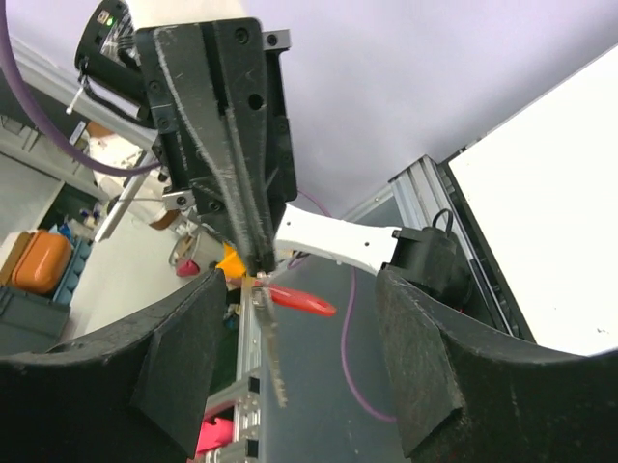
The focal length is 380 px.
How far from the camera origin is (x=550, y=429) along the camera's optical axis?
50 millimetres

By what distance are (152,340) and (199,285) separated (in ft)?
0.136

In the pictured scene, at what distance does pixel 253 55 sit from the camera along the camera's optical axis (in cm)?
18.3

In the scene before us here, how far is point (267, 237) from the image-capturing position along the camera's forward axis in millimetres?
158

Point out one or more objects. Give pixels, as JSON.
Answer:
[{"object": "grey blade", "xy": [272, 357]}]

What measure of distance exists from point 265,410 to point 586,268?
596 millimetres

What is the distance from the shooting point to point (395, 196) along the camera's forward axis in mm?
747

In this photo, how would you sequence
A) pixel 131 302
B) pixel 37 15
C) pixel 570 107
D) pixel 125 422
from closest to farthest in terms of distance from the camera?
pixel 125 422 → pixel 37 15 → pixel 570 107 → pixel 131 302

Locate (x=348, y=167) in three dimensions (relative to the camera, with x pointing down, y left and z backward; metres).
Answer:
(-0.122, -0.080, -0.740)

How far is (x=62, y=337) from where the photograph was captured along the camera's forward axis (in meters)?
1.965

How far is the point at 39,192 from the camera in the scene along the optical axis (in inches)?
101.81

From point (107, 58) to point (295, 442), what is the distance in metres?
0.634

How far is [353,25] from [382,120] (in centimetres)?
17.1

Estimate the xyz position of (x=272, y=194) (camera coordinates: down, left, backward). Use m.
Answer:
(-0.020, 0.019, -0.217)

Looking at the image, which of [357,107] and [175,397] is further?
[357,107]

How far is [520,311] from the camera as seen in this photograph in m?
0.483

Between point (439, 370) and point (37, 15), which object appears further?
point (37, 15)

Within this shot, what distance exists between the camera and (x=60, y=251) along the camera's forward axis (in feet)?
7.063
